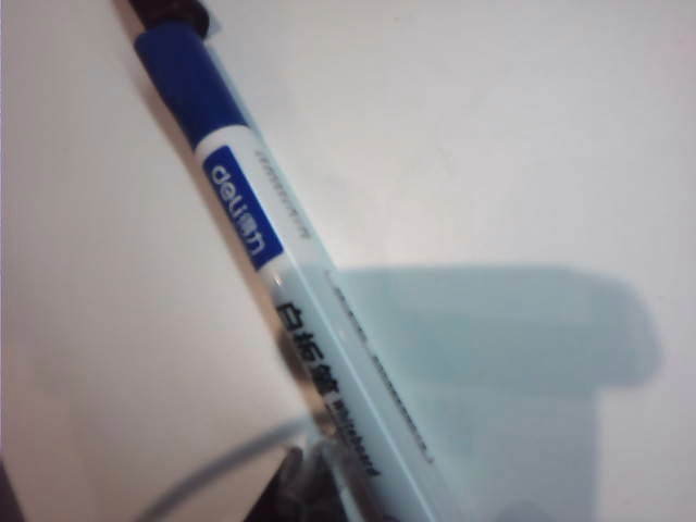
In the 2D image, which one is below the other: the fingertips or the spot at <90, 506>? the spot at <90, 506>
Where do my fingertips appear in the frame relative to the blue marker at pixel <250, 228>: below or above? below
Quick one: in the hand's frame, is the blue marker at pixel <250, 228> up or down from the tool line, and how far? up: 0.031 m
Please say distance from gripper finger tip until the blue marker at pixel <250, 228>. 0.047 m
